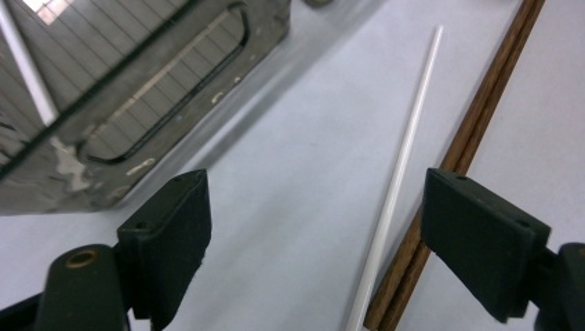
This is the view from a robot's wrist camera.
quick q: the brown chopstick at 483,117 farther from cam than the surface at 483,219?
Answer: yes
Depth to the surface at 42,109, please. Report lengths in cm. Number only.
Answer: 15.9
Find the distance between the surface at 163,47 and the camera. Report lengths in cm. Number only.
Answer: 9.8
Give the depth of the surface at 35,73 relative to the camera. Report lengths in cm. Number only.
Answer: 16.3
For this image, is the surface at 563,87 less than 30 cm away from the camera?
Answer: yes
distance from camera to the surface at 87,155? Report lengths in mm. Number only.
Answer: 110
